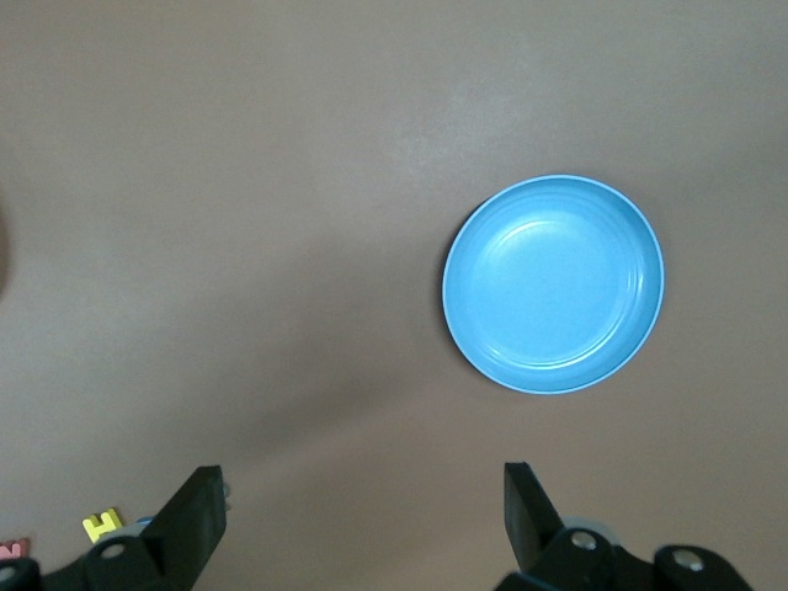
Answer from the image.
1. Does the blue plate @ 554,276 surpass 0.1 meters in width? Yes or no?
yes
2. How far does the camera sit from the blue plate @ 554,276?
Estimated at 44.1 centimeters.
